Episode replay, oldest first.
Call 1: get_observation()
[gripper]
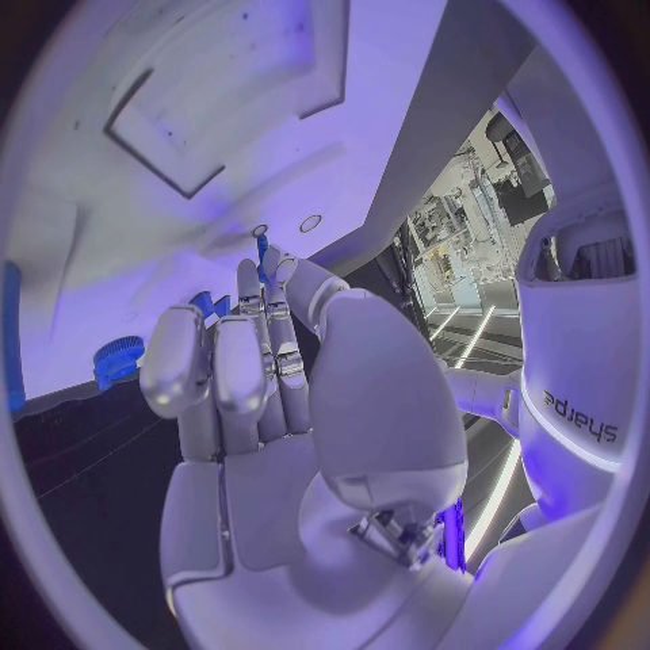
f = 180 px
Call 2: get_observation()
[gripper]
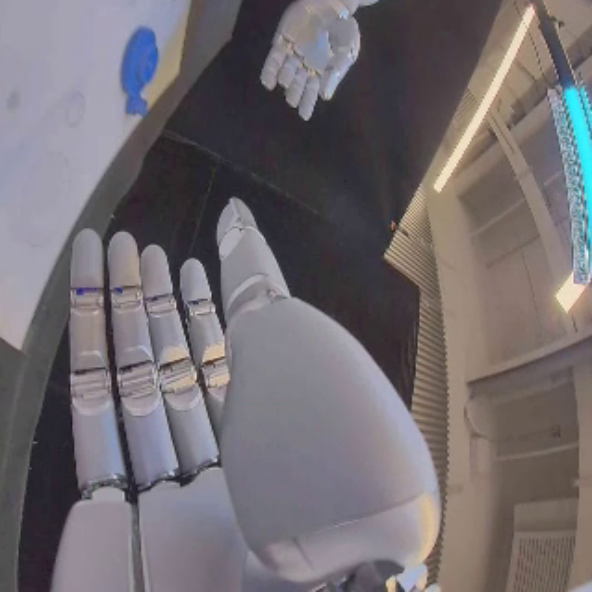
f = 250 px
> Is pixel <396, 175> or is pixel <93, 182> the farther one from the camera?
pixel <396, 175>
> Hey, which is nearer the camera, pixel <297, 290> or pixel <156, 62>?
pixel <156, 62>
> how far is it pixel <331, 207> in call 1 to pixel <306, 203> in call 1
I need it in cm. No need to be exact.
4cm
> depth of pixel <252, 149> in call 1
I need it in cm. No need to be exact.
7cm
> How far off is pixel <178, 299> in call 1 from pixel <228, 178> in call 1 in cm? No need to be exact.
11cm
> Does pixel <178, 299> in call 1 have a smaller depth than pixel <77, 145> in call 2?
yes
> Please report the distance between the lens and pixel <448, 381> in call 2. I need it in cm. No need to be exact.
137cm
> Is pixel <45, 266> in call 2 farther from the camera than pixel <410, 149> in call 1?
yes
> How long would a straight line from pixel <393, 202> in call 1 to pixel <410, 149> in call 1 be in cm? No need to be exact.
11cm
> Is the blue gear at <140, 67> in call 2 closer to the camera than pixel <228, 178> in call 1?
no
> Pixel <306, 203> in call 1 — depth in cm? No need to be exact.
13cm
